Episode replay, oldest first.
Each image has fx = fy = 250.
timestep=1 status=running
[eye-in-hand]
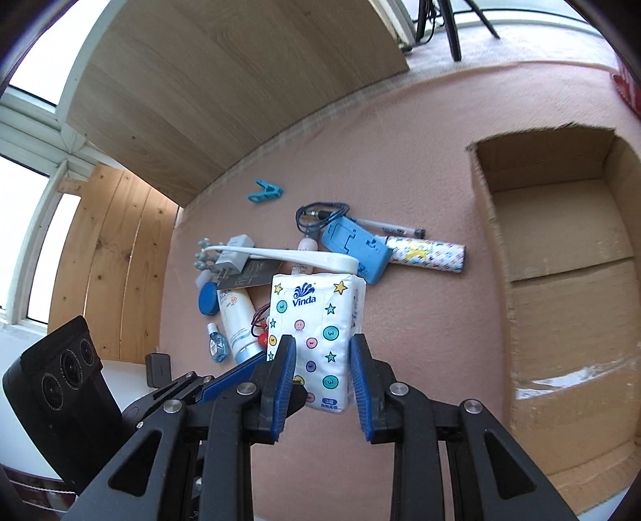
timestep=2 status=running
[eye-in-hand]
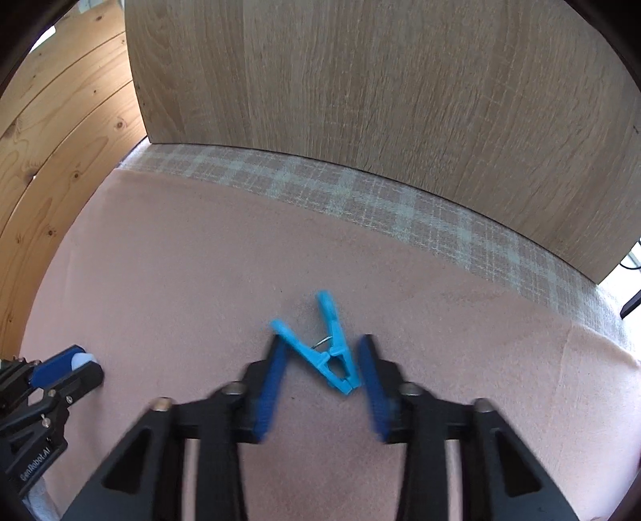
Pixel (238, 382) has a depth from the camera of 8.2 cm.
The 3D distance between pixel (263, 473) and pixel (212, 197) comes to 19.3 cm.
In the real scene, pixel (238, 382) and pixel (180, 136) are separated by 26.3 cm, point to point.
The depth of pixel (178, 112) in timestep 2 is 18.1 cm.
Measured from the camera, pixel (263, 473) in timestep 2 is 9.9 cm away.
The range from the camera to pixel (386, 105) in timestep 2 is 13.2 cm.
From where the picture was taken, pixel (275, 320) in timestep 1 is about 14.0 cm away.
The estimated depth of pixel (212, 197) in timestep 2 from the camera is 17.6 cm.
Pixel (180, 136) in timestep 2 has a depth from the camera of 20.6 cm.
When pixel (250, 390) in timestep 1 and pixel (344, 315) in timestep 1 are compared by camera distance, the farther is pixel (344, 315) in timestep 1.
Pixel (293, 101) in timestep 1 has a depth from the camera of 31.4 cm.
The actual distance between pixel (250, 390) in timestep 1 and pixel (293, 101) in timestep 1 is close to 39.6 cm.
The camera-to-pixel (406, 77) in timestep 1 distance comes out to 25.4 cm.
